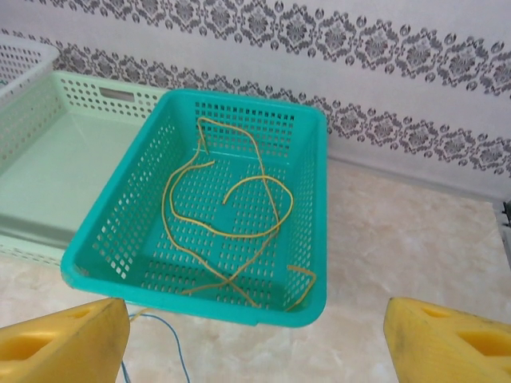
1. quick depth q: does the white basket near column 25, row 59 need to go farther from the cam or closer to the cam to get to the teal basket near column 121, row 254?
closer
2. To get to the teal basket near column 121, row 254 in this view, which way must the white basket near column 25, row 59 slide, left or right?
right
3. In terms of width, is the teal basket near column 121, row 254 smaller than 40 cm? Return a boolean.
true
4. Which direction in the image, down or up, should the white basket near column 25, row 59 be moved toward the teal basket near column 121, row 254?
down
